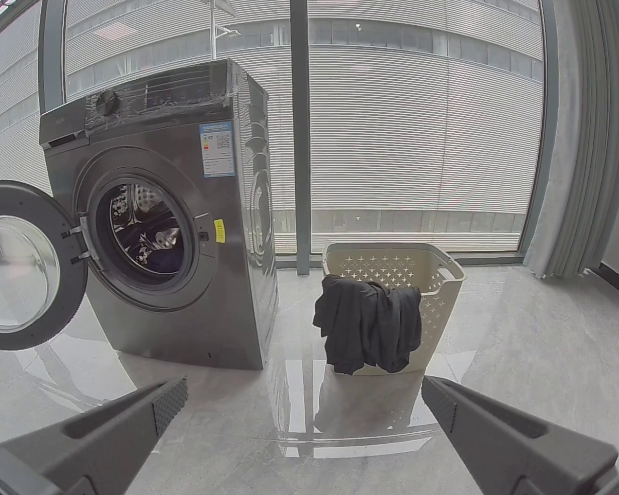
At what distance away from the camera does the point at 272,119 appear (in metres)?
1.14

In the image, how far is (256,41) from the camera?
0.98 m

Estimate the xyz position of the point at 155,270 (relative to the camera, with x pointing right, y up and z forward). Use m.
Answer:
(-0.486, -0.072, 0.713)

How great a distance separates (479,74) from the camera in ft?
3.43

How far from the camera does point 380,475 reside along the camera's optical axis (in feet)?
1.48

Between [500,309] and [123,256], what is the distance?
1538 millimetres

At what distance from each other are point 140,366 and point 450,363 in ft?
3.55

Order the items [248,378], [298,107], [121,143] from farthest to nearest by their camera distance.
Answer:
[298,107] > [248,378] > [121,143]

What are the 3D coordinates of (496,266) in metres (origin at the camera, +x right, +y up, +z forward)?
(1.198, -0.116, 1.396)

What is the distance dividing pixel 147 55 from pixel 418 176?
1.61 metres

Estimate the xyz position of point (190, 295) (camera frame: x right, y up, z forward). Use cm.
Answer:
(-32.0, -12.9, 63.0)

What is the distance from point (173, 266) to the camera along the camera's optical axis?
0.71 metres

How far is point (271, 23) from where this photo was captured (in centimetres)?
94.3

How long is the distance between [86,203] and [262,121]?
0.55 metres

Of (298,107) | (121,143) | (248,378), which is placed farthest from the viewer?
(298,107)

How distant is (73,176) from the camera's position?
49.3 centimetres

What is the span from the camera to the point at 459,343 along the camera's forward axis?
0.84 m

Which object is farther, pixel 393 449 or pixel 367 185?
pixel 367 185

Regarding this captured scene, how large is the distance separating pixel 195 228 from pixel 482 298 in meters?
1.28

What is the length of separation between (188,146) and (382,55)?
1.11 metres

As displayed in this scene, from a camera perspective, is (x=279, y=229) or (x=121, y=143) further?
(x=279, y=229)

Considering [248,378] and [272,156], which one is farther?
[272,156]

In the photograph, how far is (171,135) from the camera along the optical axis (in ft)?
1.51
